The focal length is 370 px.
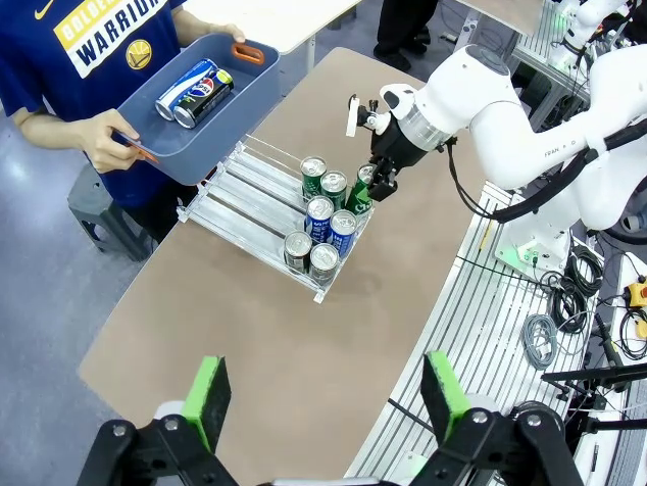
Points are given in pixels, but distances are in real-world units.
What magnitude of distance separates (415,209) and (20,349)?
201.9cm

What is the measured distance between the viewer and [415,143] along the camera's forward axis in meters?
0.548

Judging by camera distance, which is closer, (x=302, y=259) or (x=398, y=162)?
(x=398, y=162)

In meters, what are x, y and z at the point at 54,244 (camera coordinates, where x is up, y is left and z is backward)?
(-0.005, 1.504, -1.672)

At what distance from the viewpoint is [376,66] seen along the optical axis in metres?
1.052

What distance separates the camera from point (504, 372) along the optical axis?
848 mm

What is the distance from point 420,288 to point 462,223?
0.681ft

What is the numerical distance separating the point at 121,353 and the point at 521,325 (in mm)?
1010

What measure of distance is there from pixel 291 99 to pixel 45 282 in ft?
5.448

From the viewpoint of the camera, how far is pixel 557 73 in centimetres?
138.3

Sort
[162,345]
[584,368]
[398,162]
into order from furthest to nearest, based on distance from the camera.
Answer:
[584,368] → [162,345] → [398,162]

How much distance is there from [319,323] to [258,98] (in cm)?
45.2

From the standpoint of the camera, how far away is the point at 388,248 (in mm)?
814

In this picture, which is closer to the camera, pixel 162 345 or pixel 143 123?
pixel 143 123

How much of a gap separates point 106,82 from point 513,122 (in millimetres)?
707

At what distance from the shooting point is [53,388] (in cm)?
137.0

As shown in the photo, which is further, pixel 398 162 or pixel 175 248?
pixel 175 248

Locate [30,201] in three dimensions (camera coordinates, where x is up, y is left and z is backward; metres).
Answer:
(0.262, 1.827, -1.760)

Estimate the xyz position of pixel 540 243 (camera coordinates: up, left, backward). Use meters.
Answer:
(0.000, -0.608, -0.909)

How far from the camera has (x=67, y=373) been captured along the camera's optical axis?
1415 mm

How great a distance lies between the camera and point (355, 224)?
677mm

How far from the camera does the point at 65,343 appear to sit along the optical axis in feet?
4.833

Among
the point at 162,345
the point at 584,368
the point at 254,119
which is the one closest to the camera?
the point at 254,119
